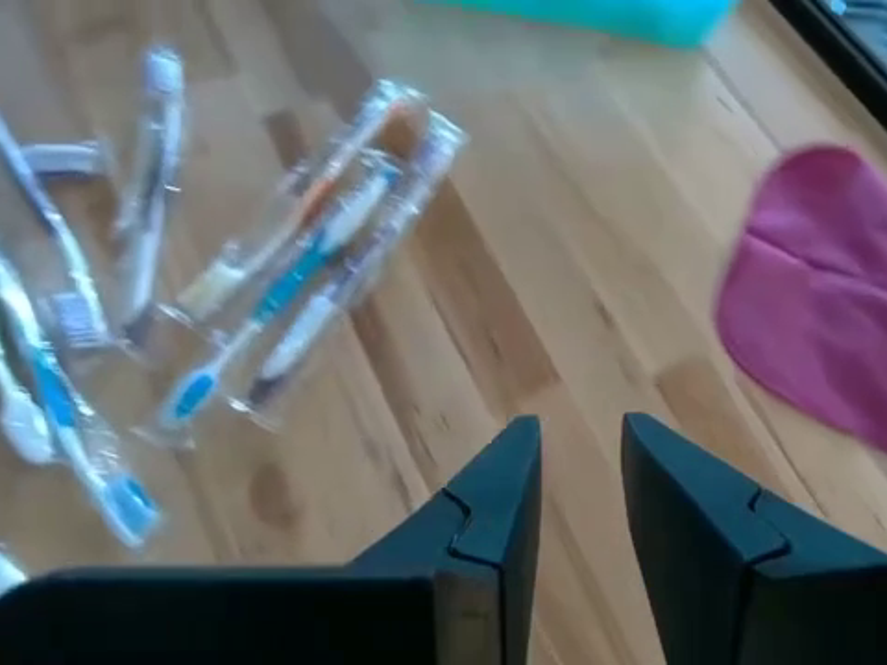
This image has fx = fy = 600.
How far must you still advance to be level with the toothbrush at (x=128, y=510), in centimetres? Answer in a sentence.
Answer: Moving straight along its axis, the tool tip reaches the level of the toothbrush at (x=128, y=510) after 11.3 cm.
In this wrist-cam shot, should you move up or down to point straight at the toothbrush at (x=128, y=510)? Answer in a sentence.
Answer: In the camera picture, the vertical way to aim at the toothbrush at (x=128, y=510) is down.
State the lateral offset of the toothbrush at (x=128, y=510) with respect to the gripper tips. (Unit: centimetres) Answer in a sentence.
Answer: The left/right gap between the gripper fingers and the toothbrush at (x=128, y=510) measures 18.4 cm to the left.
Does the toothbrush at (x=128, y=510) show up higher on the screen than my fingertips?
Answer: No.
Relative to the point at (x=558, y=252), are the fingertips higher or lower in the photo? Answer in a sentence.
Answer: In the photo, the fingertips appear lower than the point at (x=558, y=252).
